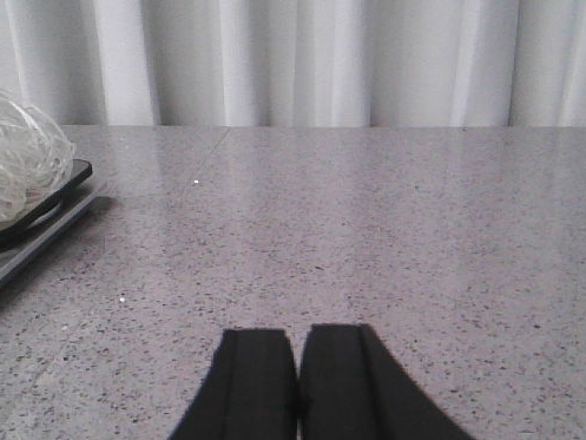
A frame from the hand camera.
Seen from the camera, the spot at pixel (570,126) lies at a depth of 67.8 cm.
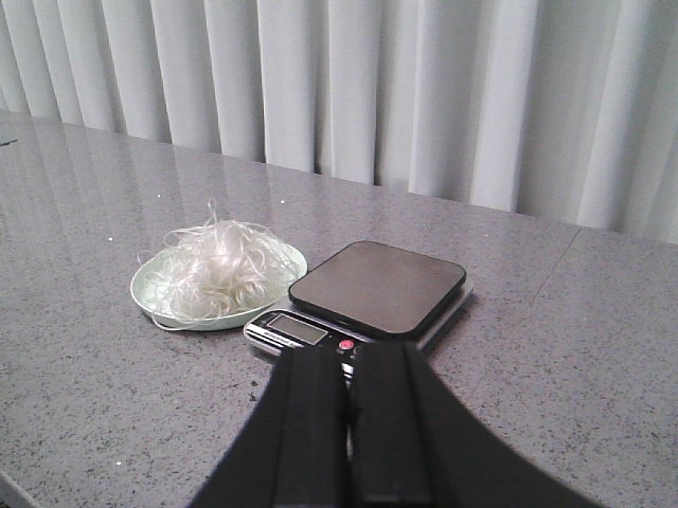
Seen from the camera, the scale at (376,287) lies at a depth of 50.2 cm.
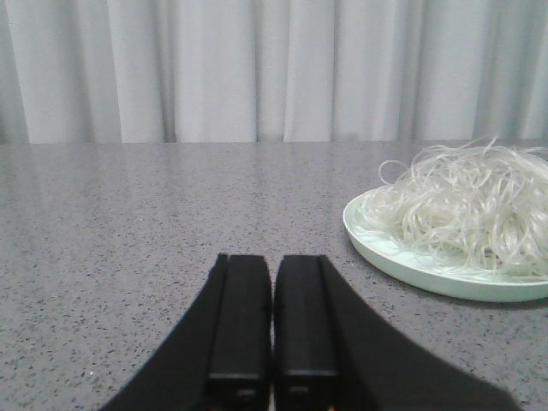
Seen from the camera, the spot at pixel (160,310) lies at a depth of 27.0 cm.
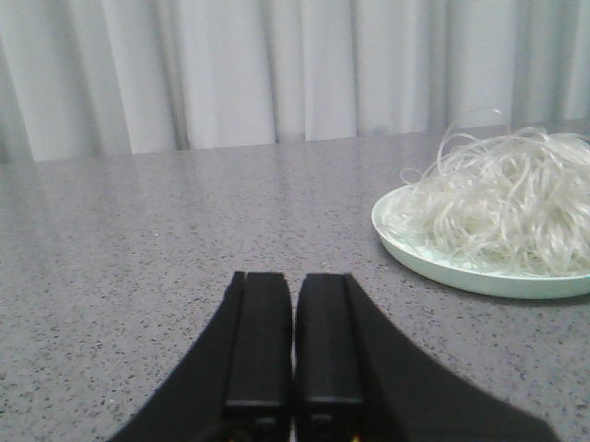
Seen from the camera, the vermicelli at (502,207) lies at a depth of 29.4 cm.
